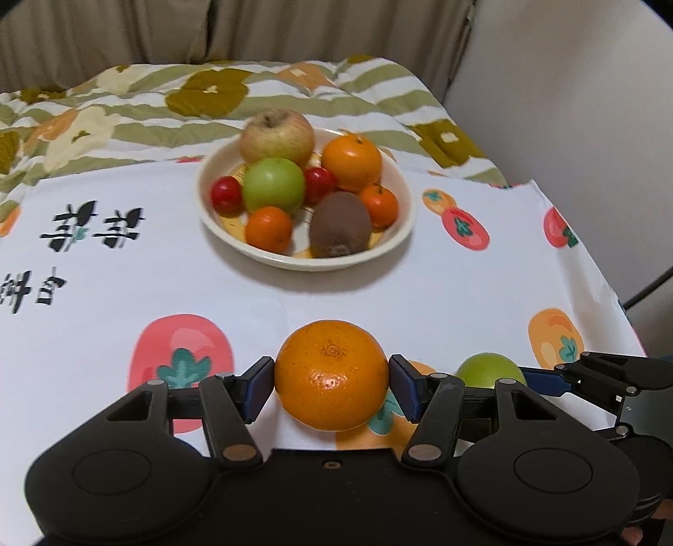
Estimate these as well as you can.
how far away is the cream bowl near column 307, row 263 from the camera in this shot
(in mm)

approx. 209 millimetres

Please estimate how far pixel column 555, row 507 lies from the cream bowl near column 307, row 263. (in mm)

approx. 192 millimetres

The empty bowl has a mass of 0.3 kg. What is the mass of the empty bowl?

0.3 kg

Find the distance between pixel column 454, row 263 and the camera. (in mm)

approx. 284 millimetres

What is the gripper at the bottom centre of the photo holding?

An orange citrus fruit

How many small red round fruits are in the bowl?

Two

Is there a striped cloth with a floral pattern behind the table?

Yes, there is a striped floral cloth behind it.

